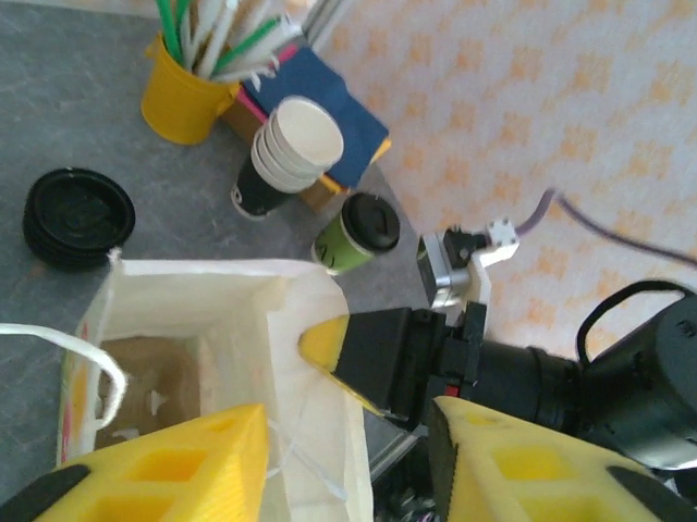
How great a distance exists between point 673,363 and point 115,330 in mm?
336

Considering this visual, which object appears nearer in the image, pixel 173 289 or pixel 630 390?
pixel 630 390

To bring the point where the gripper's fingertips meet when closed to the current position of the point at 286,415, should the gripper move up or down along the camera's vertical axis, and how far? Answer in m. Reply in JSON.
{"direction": "down", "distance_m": 0.053}

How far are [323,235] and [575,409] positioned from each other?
1.366 feet

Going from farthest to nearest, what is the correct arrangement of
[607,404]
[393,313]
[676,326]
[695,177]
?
[695,177] → [393,313] → [607,404] → [676,326]

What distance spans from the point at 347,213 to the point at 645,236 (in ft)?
1.376

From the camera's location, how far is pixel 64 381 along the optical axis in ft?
1.180

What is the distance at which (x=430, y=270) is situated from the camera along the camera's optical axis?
0.272m

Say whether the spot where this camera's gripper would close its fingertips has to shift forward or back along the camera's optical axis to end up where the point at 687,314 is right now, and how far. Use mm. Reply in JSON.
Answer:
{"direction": "forward", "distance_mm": 71}

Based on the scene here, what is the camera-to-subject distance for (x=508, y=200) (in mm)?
708

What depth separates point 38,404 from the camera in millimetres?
376

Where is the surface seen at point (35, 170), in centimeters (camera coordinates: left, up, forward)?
(32.8, 9.8, 45.2)

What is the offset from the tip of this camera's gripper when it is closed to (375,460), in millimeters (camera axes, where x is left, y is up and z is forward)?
(-39, -218, 448)

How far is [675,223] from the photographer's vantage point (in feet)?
1.852

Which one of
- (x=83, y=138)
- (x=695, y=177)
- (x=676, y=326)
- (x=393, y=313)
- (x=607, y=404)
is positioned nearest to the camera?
(x=676, y=326)

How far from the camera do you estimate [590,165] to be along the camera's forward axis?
24.09 inches

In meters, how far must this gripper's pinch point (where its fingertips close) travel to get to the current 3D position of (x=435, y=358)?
0.145

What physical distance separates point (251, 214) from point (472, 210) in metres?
0.397

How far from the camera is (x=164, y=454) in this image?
0.236ft

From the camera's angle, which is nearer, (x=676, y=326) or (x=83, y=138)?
(x=676, y=326)

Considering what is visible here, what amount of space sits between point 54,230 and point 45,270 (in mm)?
59

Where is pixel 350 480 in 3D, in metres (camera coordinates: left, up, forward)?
(-0.004, -0.115, 0.225)

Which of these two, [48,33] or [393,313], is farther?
[48,33]

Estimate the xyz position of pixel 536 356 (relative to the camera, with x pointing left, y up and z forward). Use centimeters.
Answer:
(-10.7, -5.2, 23.5)

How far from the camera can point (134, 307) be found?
0.269 meters

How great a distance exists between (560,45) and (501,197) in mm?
233

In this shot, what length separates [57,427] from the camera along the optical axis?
1.234 ft
